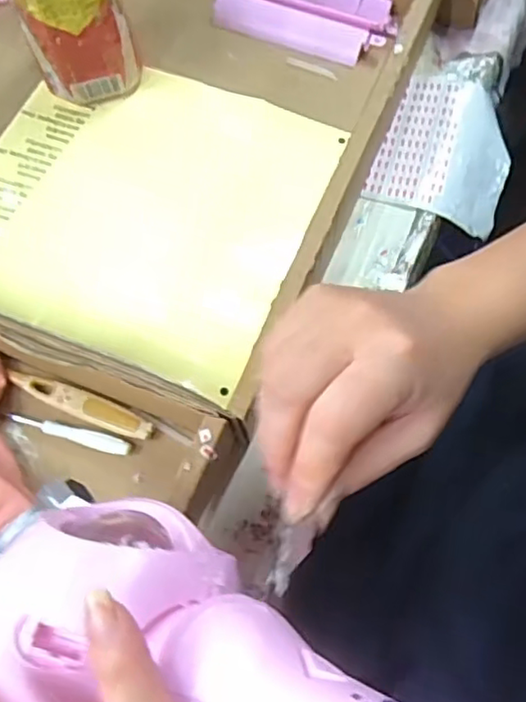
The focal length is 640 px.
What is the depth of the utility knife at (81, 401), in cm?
36.5
